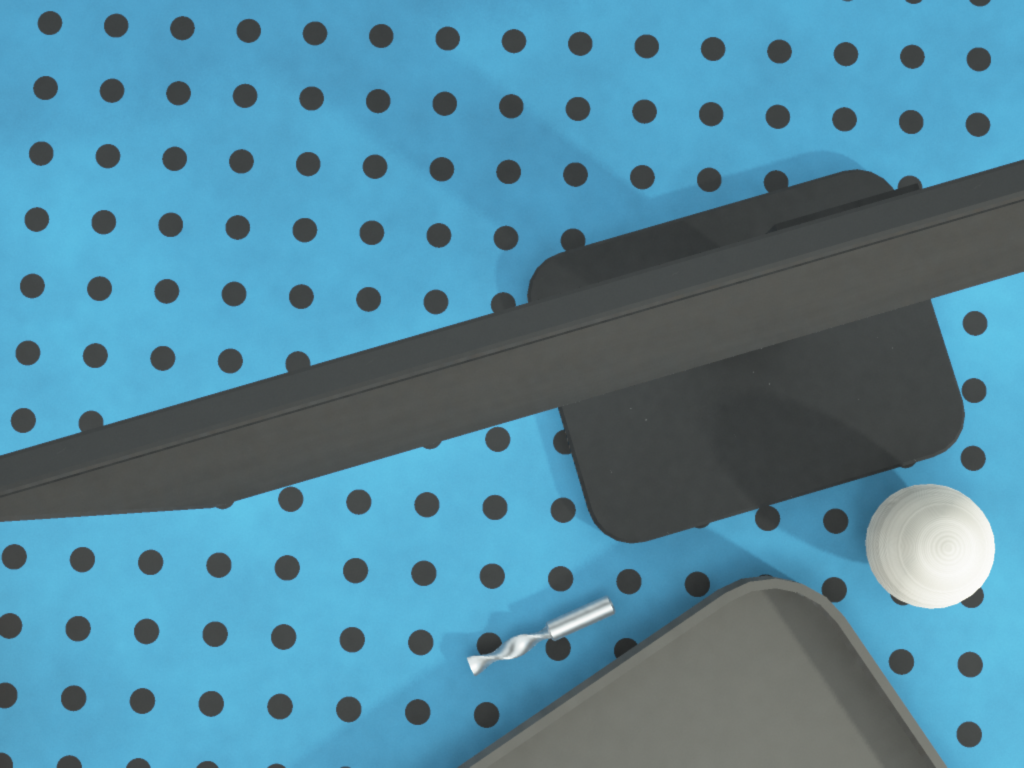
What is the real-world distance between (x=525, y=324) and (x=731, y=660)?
500mm

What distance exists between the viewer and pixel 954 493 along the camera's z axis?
730mm

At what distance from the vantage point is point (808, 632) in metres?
0.768

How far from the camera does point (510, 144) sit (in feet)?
2.600

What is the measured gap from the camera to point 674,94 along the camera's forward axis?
2.608 feet

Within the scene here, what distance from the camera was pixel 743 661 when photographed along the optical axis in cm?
76.7

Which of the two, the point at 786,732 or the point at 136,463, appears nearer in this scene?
the point at 136,463

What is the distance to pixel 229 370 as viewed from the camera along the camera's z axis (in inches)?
30.81

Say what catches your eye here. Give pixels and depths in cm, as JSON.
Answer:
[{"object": "ball", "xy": [930, 546], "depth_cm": 71.0}]

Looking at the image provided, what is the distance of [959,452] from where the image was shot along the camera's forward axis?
77.9 centimetres

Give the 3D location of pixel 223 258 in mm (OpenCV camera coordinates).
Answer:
(-166, -72, 787)

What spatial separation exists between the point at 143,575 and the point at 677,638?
302mm

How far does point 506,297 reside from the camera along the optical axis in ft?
2.578

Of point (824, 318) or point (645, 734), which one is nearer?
point (824, 318)

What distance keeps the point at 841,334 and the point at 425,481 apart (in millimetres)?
249

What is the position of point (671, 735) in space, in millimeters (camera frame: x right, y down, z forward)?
(89, 196, 764)

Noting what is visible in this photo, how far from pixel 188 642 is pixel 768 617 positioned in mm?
326

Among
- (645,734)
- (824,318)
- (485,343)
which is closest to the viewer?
(485,343)
